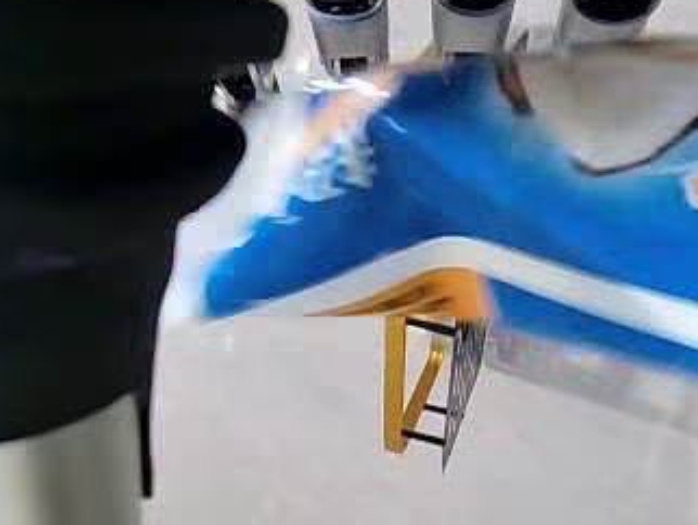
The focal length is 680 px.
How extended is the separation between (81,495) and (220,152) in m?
0.04

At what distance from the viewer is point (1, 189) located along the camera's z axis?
5.9 centimetres

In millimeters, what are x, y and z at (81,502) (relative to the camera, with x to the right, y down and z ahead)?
(-30, 27, 77)

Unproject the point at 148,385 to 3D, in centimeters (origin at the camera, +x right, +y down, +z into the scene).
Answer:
(-2.4, 1.5, 8.5)

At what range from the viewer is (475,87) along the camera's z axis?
4.82 inches

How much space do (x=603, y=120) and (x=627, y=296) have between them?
0.03m

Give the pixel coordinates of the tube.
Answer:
(683, 196)

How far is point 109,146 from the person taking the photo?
64mm

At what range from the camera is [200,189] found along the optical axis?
75 mm

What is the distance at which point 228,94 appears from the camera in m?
0.14

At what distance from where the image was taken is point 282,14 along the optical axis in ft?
0.27

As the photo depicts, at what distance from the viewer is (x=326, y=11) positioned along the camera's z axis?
14.7cm

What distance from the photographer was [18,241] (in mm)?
62
